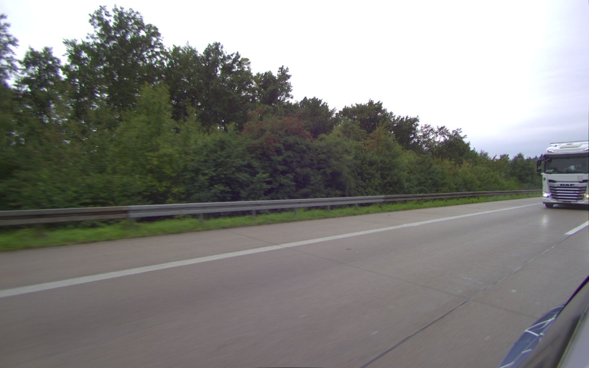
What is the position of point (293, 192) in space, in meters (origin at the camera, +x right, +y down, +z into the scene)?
(0.17, 0.62, 17.14)

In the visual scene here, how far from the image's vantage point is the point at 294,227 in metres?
9.66

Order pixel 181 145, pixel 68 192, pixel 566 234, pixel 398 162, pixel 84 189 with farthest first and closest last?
pixel 398 162
pixel 181 145
pixel 84 189
pixel 68 192
pixel 566 234

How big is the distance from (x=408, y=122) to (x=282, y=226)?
228 ft

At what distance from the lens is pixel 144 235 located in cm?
786

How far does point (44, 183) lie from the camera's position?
9.67 meters

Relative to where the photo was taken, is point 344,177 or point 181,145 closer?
point 181,145

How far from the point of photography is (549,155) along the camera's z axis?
18.2m

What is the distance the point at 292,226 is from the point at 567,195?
57.1 feet

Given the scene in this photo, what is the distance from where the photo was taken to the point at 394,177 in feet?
70.7

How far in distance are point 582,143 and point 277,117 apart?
1733 cm

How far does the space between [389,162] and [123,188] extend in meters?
16.8

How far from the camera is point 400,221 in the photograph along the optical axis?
36.8 ft

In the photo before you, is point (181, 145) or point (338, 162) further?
point (338, 162)

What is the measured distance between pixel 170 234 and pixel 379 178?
51.8 feet

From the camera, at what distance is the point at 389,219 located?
11963 mm

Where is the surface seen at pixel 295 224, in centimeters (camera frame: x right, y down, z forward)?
(18, 144, 1032)

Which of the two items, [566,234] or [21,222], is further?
[566,234]

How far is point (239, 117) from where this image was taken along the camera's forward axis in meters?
38.6

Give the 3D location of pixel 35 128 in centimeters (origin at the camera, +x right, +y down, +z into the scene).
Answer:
(-1079, -214, 1286)

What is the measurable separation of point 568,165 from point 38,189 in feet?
87.1

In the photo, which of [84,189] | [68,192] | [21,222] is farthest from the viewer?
[84,189]

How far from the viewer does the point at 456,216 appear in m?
13.0
